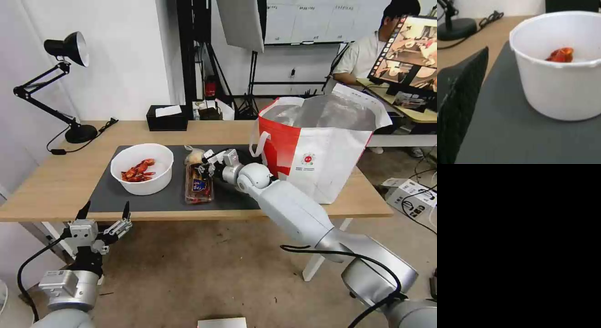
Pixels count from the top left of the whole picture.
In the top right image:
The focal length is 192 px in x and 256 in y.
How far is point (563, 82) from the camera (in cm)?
27.5
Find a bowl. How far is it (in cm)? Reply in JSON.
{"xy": [572, 64], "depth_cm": 25.8}
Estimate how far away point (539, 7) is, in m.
0.848
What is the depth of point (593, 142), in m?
0.283
